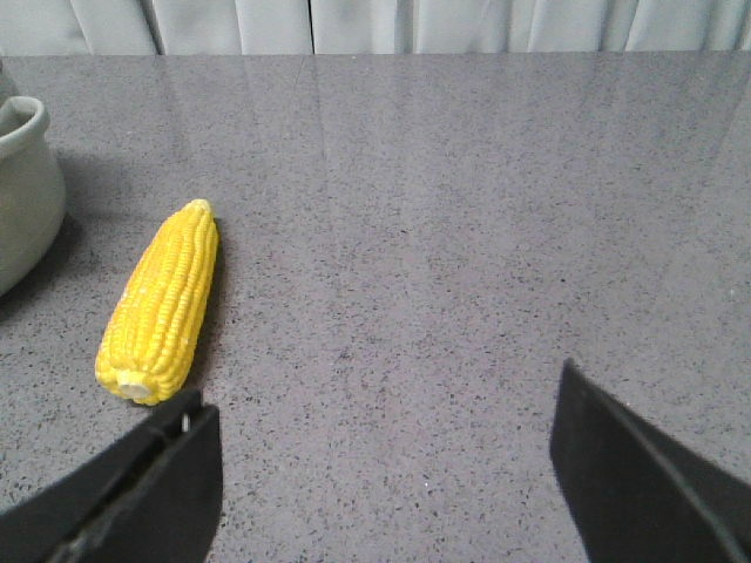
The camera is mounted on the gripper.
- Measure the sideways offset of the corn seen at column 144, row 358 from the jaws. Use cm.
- 12.9 cm left, roughly.
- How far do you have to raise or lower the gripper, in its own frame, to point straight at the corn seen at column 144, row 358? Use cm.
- Go 8.7 cm down.
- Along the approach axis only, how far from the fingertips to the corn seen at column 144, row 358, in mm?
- I'd say 182 mm.
